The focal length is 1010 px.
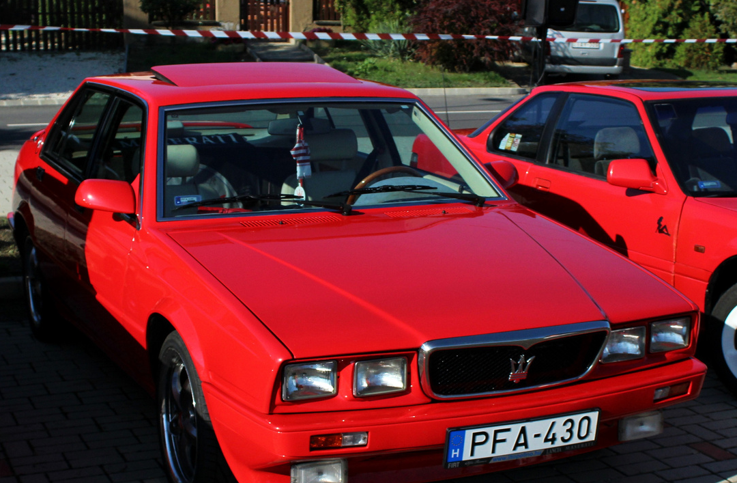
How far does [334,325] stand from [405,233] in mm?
951

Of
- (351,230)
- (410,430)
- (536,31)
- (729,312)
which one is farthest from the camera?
(536,31)

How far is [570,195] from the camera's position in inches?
255

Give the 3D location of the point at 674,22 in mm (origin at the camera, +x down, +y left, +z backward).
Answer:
(-6219, -8728, -29347)

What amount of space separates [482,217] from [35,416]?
238 centimetres

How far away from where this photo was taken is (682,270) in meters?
5.59

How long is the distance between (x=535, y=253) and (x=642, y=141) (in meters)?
2.26

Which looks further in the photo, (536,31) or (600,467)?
(536,31)

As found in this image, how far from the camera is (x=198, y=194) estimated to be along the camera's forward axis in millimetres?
4444

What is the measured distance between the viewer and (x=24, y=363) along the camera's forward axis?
18.7 ft

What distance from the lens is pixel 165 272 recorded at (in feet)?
13.2

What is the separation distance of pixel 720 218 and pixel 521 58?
20.9 m

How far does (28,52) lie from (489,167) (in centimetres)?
2193

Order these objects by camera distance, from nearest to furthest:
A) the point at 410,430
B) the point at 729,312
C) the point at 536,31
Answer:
the point at 410,430 < the point at 729,312 < the point at 536,31

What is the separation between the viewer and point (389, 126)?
508 centimetres

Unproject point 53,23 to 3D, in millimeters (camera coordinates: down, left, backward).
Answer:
(-5538, 8021, -25969)

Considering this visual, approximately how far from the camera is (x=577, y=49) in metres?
23.0

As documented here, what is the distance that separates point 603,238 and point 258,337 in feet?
11.1

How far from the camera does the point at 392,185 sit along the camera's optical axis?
15.5 ft

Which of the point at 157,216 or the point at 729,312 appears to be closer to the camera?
the point at 157,216

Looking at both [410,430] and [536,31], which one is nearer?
[410,430]

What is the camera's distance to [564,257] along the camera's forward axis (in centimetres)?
413

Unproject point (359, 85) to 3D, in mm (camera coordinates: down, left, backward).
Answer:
(-777, 46, -5111)
